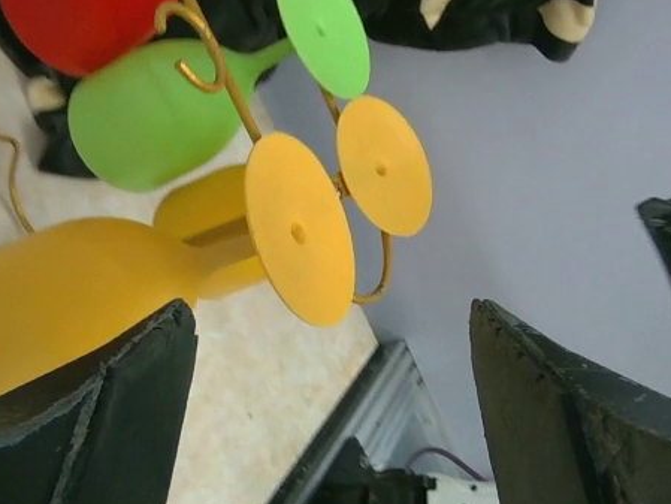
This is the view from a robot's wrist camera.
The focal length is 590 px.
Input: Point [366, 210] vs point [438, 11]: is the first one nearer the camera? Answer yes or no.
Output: yes
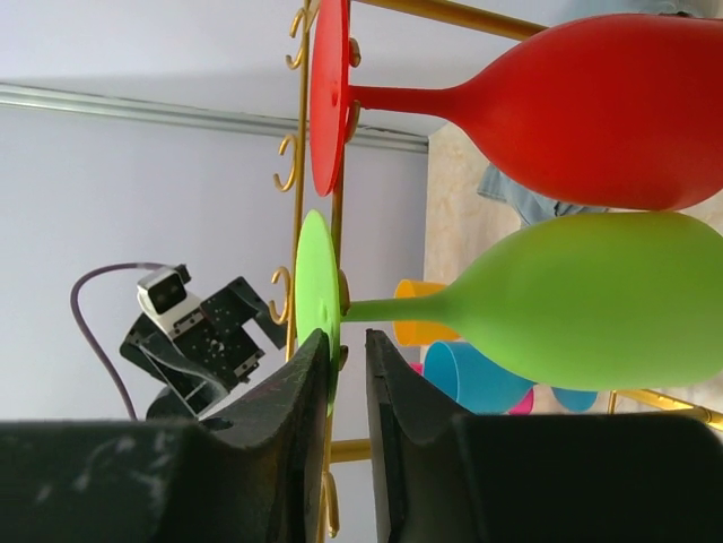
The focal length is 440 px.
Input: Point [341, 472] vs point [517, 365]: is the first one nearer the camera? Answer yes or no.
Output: no
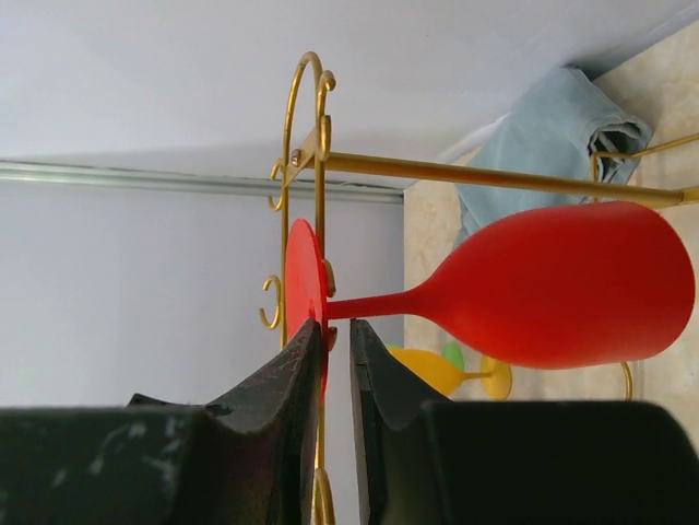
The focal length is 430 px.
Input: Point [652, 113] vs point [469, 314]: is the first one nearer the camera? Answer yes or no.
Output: no
